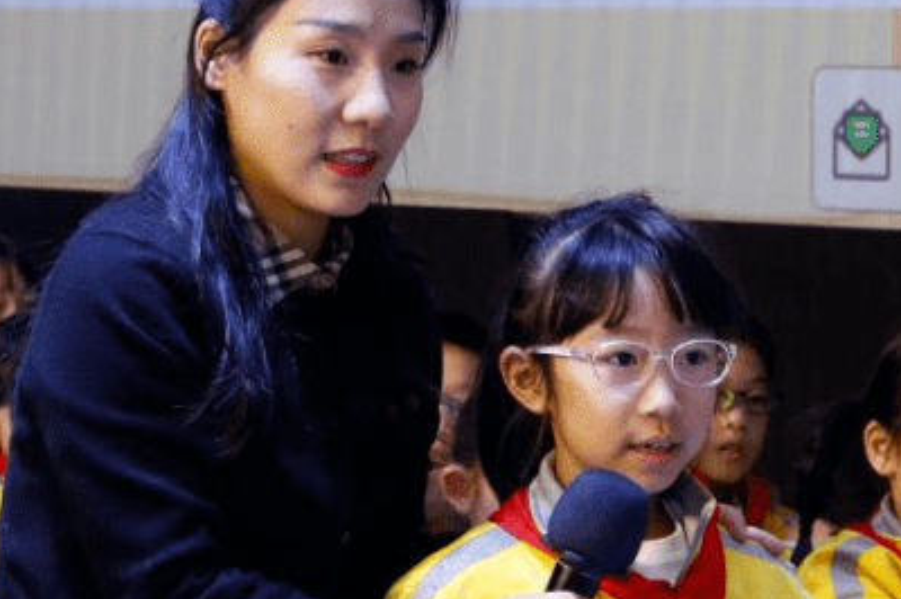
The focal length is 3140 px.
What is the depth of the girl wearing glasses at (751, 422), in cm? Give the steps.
Edges: (748, 314), (782, 558)
Real span: about 34.9 cm
Apparent span = sqrt((782 - 748)^2 + (558 - 314)^2) = 246 px
Depth = focal length * real span / apparent span = 3140 * 34.9 / 246 = 445.5 cm
